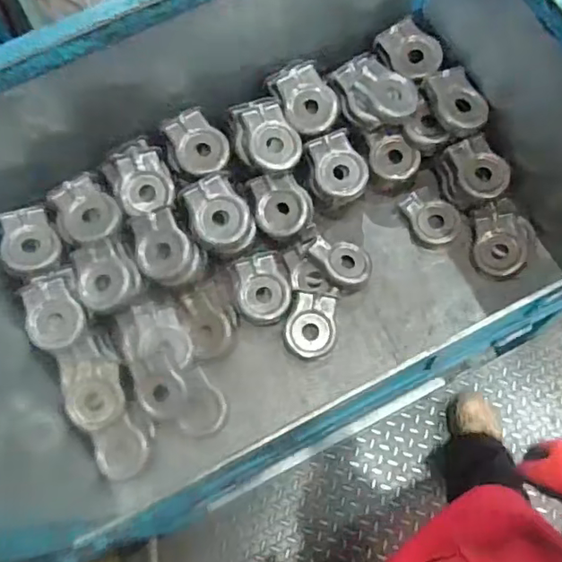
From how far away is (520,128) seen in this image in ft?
3.11

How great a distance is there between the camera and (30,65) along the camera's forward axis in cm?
79.0

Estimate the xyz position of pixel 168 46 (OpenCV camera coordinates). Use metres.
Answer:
(-0.194, -0.407, 0.984)

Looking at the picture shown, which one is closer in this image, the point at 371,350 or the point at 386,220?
the point at 371,350

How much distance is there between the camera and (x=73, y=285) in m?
0.96

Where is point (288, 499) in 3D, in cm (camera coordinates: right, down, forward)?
(1.6, 49.0, 120.3)

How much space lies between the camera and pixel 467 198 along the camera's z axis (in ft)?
3.39

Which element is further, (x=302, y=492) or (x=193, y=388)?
(x=302, y=492)

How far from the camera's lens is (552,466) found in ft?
1.74

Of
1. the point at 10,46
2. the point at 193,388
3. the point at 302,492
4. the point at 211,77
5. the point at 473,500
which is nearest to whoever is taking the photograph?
the point at 473,500

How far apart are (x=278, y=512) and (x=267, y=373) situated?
1.320ft

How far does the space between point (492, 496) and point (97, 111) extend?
3.007ft

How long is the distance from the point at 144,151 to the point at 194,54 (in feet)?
0.65

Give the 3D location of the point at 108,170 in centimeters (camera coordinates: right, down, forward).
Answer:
(-30.7, -19.6, 100.9)

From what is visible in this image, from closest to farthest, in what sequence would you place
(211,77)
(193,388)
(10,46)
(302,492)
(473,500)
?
(473,500)
(10,46)
(193,388)
(211,77)
(302,492)

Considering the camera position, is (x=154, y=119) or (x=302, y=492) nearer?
(x=154, y=119)

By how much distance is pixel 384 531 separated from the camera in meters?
1.15

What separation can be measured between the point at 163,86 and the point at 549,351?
1025mm

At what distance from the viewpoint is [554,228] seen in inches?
38.57

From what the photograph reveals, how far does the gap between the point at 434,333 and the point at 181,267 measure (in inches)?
18.85

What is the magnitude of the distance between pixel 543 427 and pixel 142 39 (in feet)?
3.76

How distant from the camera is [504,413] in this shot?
1215 mm

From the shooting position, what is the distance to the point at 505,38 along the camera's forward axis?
88.0 centimetres
